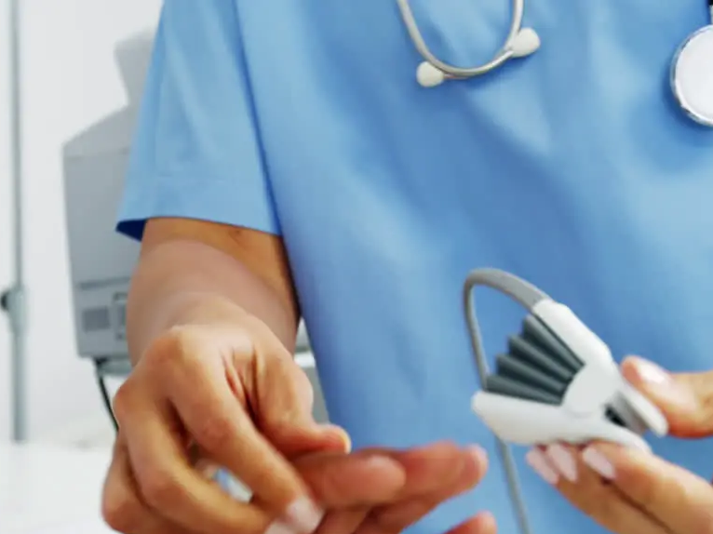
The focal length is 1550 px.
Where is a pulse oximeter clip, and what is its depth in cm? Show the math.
Pixel: (555, 377)
Edges: (464, 298), (648, 450)
Apparent span = sqrt((648 - 464)**2 + (450 - 298)**2) = 239 px
Actual span ~ 8.5 cm
Depth = focal length * actual span / apparent span = 1550 * 8.5 / 239 = 55.1 cm
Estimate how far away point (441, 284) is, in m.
0.770
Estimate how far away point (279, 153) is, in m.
0.792
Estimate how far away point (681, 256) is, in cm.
71.5
